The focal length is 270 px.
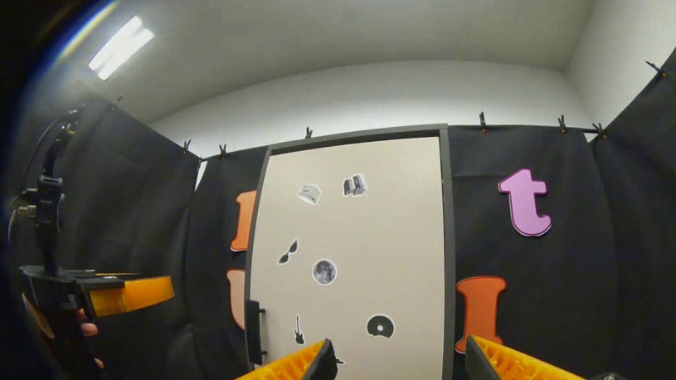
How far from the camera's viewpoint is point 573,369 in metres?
0.447

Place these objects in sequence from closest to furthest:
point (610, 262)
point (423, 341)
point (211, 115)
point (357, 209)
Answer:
point (423, 341) → point (357, 209) → point (610, 262) → point (211, 115)

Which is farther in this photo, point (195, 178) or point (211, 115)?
point (211, 115)

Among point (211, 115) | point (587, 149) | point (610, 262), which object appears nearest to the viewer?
point (610, 262)

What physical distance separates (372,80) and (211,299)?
65.96 inches

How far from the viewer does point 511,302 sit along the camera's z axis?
0.687 meters

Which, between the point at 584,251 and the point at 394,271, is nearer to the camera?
the point at 394,271

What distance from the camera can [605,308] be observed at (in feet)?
1.557

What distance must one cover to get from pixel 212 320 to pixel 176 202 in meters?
0.546

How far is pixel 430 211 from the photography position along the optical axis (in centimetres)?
33.4

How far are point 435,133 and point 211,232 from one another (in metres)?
0.866

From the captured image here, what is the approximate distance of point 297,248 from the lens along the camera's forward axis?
0.371 m

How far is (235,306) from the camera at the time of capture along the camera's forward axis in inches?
31.83

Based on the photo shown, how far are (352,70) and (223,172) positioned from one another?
50.06 inches

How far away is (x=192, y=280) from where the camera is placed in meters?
0.873

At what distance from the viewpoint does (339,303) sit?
1.053 feet

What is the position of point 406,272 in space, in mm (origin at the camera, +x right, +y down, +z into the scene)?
(83, 118, 310)

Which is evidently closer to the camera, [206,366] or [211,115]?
[206,366]

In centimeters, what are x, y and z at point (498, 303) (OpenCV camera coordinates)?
(53.5, 43.5, 70.2)

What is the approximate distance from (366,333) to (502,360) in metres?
0.248

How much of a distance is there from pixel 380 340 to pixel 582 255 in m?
0.910

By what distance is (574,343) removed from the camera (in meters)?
0.505

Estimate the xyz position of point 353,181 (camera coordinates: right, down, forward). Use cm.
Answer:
(2.3, -1.5, 39.0)
